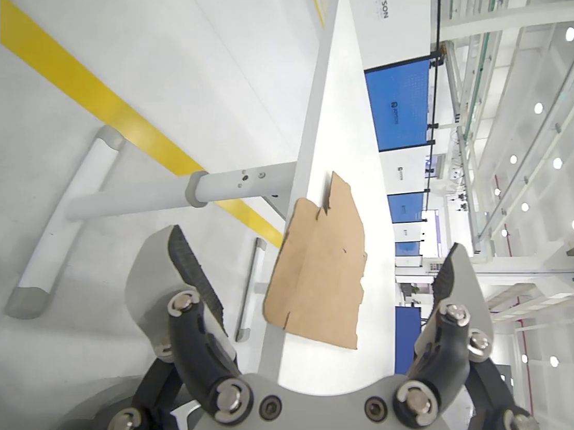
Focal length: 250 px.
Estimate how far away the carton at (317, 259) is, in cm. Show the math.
Actual size ~ 14.6 cm
Edges: (308, 338), (328, 177)
Size in the image = sqrt((328 - 308)**2 + (338 - 177)**2) = 162 px
Distance = focal length * actual size / size in the image = 250 * 14.6 / 162 = 22.5 cm
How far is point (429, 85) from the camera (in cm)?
336.7
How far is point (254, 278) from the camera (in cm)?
125.3
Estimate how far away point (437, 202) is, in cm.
788.9
